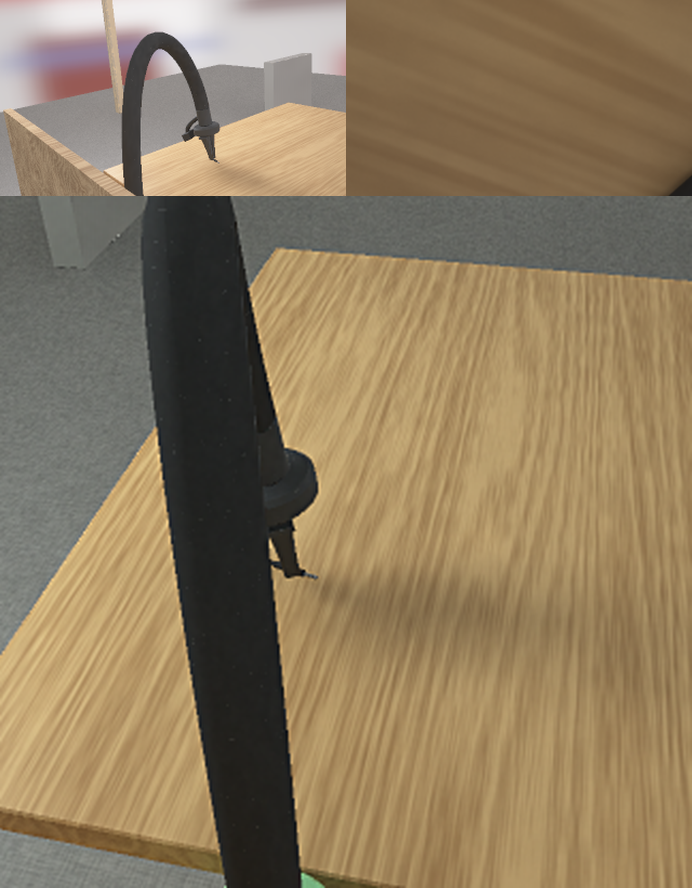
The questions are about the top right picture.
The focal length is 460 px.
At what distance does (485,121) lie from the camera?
0.089 meters

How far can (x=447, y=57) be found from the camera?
83 millimetres

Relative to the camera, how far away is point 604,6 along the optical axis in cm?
7.7

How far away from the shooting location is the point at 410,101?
88 mm

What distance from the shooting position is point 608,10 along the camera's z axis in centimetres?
7.7

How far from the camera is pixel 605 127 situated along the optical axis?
88mm

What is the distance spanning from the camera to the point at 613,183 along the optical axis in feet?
0.308

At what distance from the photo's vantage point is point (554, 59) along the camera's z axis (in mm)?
82

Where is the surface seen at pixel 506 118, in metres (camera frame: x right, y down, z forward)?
(-0.002, 0.004, 0.088)

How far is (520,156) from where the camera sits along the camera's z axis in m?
0.092
